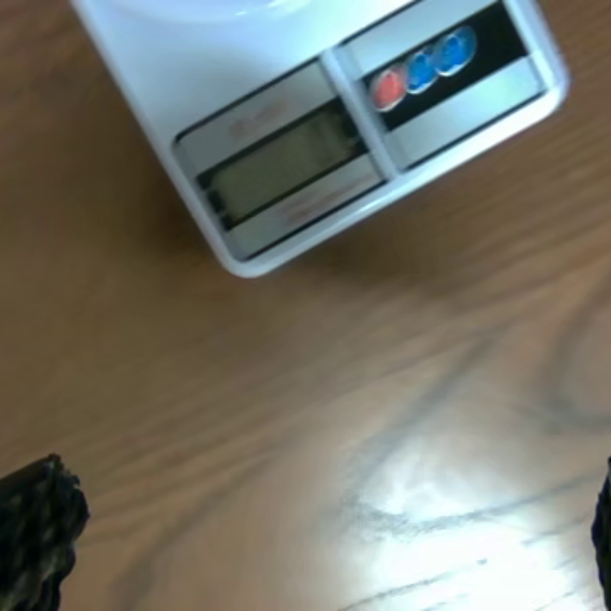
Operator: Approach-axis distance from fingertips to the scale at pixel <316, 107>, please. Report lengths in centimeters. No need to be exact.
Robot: about 15 cm
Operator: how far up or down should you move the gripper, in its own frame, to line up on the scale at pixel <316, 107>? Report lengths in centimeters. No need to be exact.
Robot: up: 5 cm
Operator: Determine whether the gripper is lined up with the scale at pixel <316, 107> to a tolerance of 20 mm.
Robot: nope
